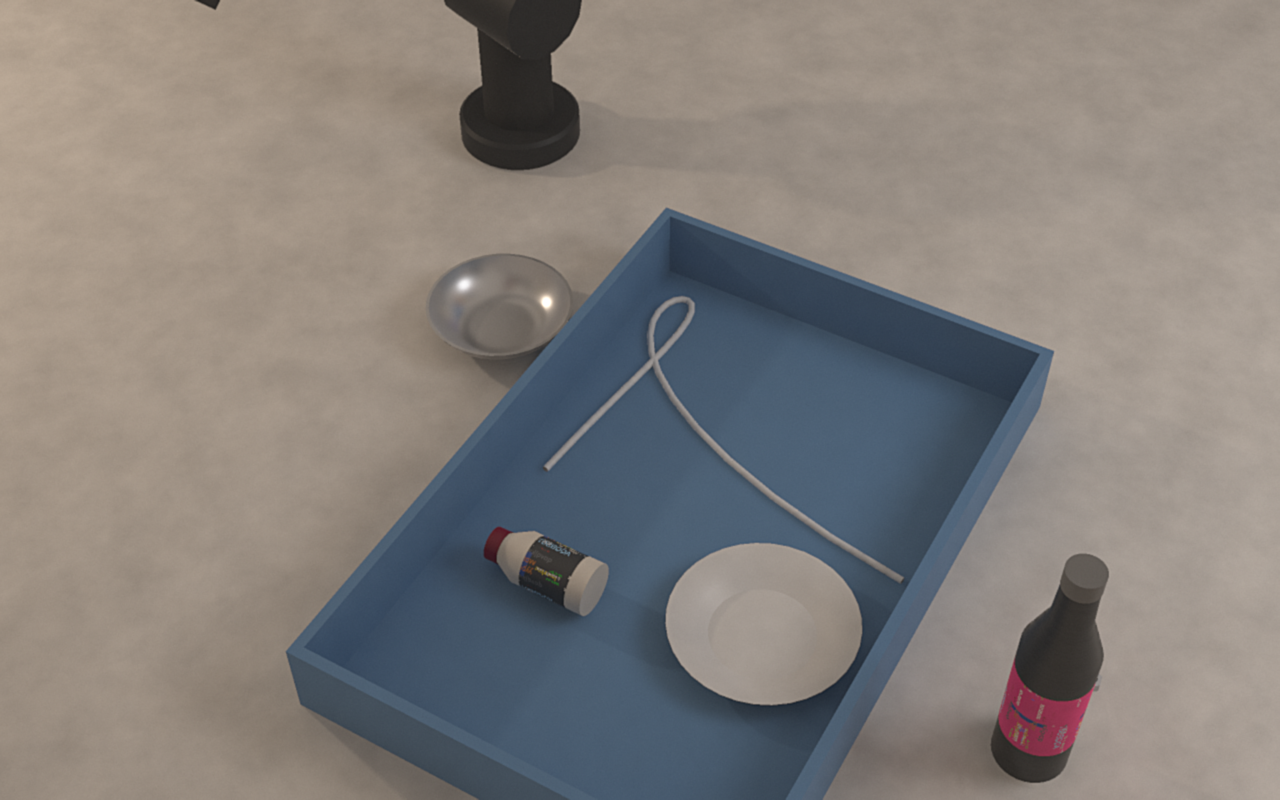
Depth to the plate seen at 763,623, please.
=> 4.5 ft
Depth estimate for the surface at 630,286, please.
=> 5.2 ft
Give me the range from the camera to the bowl seen at 499,306.
=> 5.4 ft
